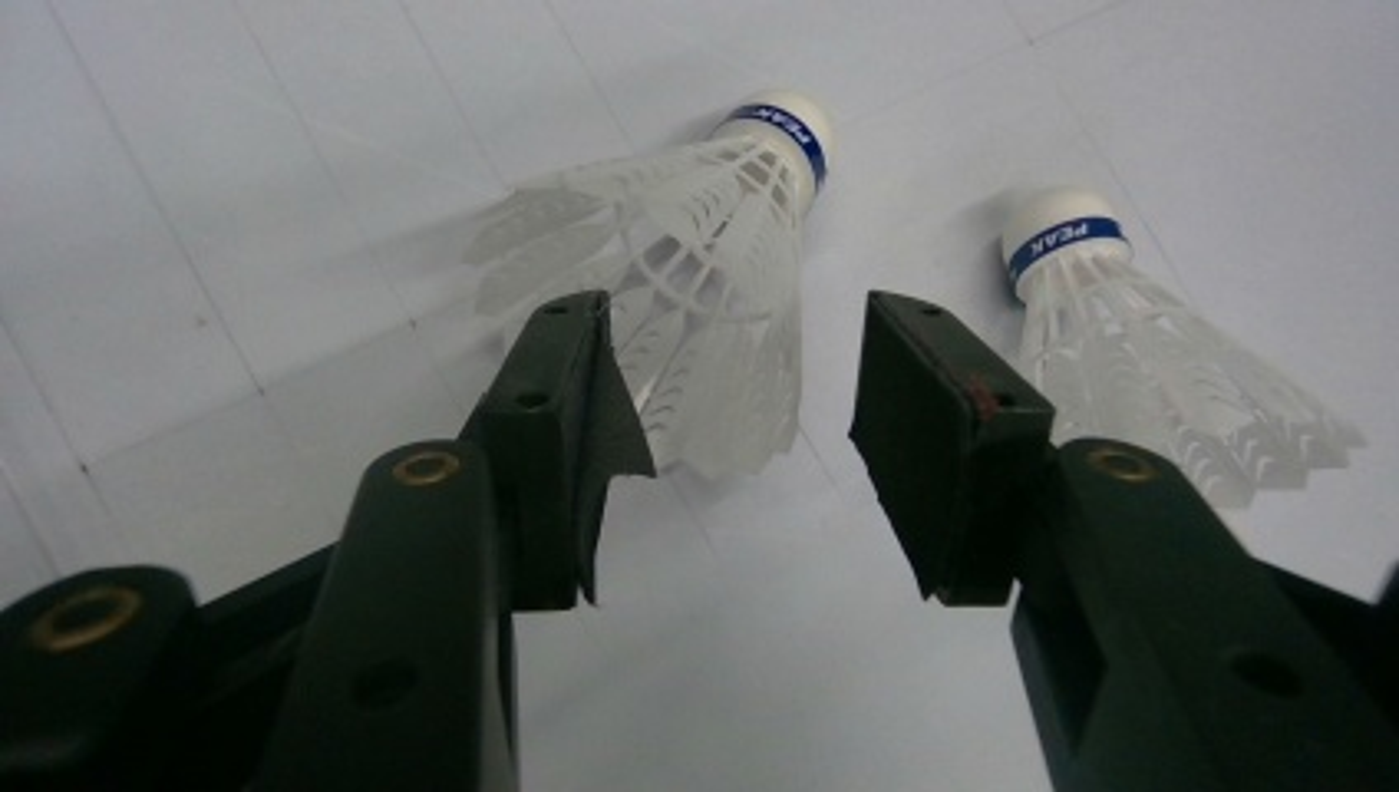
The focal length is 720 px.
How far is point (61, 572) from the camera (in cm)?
12.0
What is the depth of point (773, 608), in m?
0.149
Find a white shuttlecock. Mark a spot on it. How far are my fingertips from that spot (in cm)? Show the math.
Where the fingertips would meet: pixel (732, 365), depth ≈ 10.8 cm
White shuttlecock: pixel (1100, 371), depth ≈ 14.0 cm
Forward = object depth - fingertip depth = 14.0 - 10.8 = 3.2 cm
Right of the fingertips ≈ 7.4 cm
Down from the fingertips ≈ 0.0 cm
Distance = √(forward² + right² + down²) = √(3.2² + 7.4² + 0.0²) = 8.1 cm
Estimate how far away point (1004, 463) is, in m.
0.078
